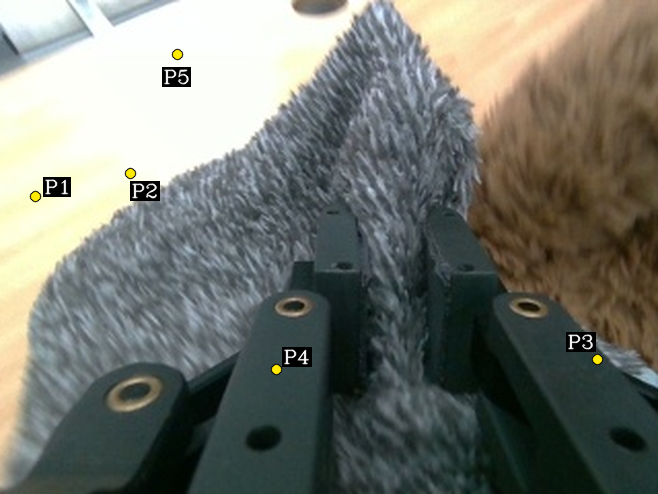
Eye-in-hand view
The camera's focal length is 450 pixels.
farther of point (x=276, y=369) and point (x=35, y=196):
Point (x=35, y=196).
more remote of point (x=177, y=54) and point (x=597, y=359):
Point (x=177, y=54).
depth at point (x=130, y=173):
0.291 meters.
